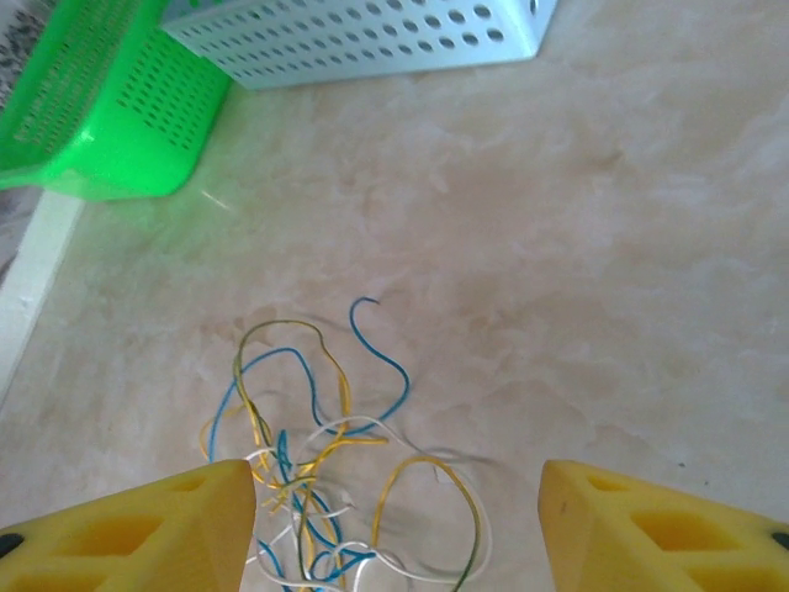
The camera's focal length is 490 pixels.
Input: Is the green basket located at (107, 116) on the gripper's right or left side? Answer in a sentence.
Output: Relative to my fingers, the green basket located at (107, 116) is on my left.
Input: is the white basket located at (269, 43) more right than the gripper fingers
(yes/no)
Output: no
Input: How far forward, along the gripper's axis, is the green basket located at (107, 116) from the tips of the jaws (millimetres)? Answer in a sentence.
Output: The approach-axis offset between the TCP and the green basket located at (107, 116) is 293 mm.
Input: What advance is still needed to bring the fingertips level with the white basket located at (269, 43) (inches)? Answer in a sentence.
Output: Depth-wise, along the approach, the white basket located at (269, 43) lies in front of the fingers by 11.8 in.
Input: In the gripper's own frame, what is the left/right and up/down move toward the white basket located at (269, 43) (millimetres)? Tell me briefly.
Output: It's 84 mm to the left and 88 mm up.
